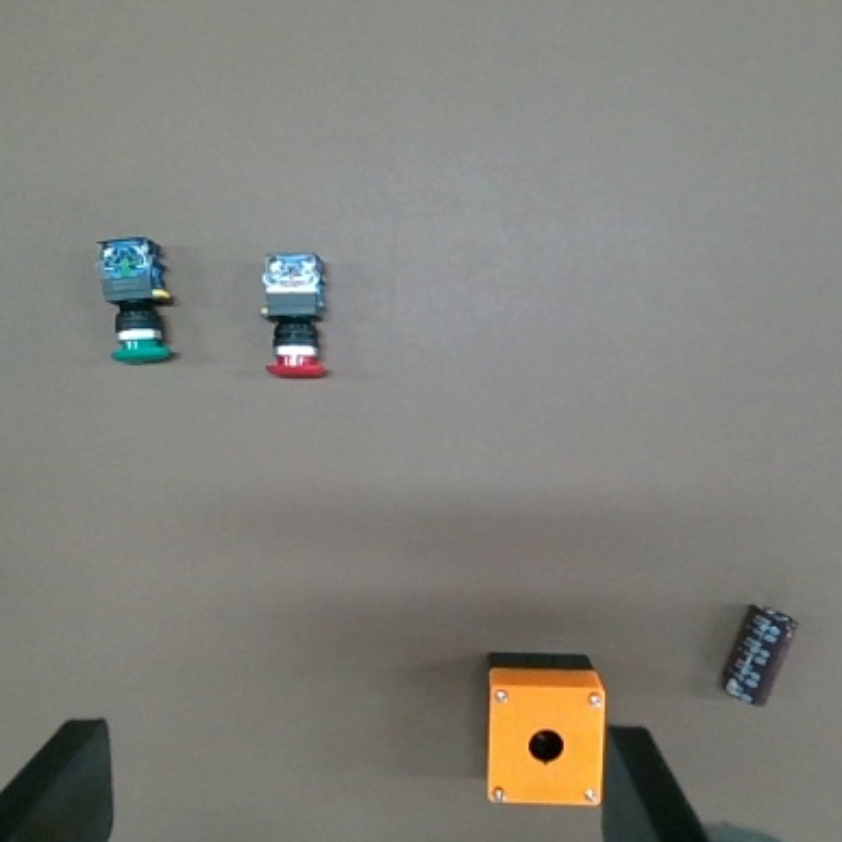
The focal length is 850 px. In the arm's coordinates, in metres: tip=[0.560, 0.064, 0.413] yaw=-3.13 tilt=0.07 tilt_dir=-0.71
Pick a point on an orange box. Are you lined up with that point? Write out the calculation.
Orange box: pixel (549, 703)
Where the gripper would land: (433, 485)
Offset right in the picture ≈ 0.073 m
Offset up in the picture ≈ -0.132 m
Picture right, in the arm's axes = (cos(yaw), sin(yaw)) = (cos(-3.13), sin(-3.13)) = (-1.000, -0.012)
Picture up, in the arm's axes = (-sin(yaw), cos(yaw)) = (0.012, -1.000)
Move = offset right * picture right + offset up * picture up = 0.073 * (-1.000, -0.012) + (-0.132) * (0.012, -1.000) = (-0.075, 0.131) m
Target = tip + move = (0.560, 0.064) + (-0.075, 0.131) = (0.485, 0.195) m
Length of the move = sqrt((-0.075)^2 + 0.131^2) = 0.151 m
Lined up (within 0.02 m)? 0.151 >= 0.02, so no
